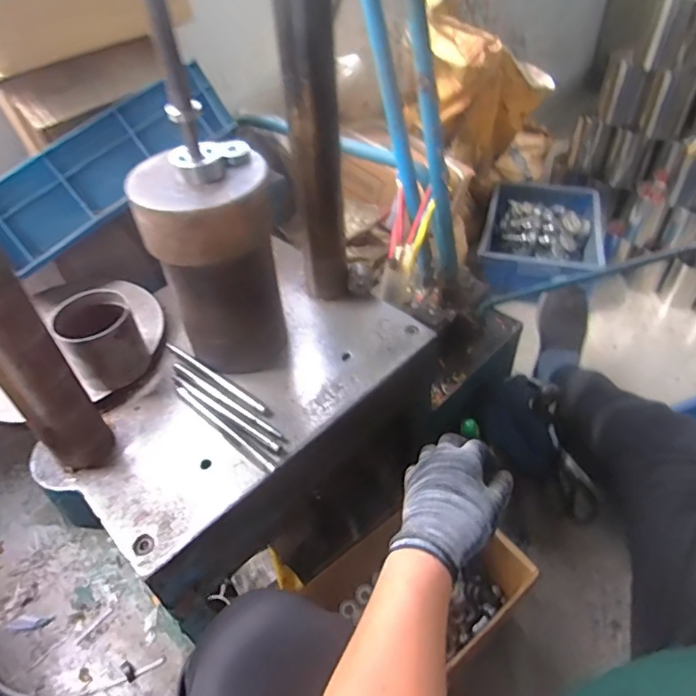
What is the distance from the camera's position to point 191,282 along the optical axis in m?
0.600

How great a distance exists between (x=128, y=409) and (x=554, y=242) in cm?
118.4

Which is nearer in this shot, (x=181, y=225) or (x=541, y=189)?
(x=181, y=225)

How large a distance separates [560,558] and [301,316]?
2.028 feet

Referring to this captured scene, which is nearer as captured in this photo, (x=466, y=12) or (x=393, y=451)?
(x=393, y=451)

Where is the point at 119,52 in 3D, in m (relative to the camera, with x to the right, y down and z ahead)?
(-0.329, -0.426, 0.737)

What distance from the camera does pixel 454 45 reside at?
110.0 cm

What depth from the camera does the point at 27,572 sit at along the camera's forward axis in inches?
38.25

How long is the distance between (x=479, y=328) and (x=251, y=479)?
506mm

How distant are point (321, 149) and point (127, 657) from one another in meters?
0.837

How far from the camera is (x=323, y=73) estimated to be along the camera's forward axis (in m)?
0.566

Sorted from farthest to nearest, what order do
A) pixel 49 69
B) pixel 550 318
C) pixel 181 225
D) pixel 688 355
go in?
pixel 688 355 → pixel 550 318 → pixel 49 69 → pixel 181 225

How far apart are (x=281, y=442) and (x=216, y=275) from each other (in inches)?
8.18

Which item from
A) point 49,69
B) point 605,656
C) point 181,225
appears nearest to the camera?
point 181,225

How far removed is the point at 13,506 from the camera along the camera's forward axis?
1061mm

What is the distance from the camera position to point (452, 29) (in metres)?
1.080

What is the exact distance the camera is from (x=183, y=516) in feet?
1.830

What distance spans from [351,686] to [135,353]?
1.501 feet

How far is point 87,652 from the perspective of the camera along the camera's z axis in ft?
2.858

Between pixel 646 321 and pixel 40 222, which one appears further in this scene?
pixel 646 321

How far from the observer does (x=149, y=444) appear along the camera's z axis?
62.5 centimetres

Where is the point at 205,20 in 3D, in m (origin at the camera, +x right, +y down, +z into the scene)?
(-0.291, -0.671, 1.047)

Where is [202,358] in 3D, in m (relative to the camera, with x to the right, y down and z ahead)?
(-0.193, 0.014, 0.692)
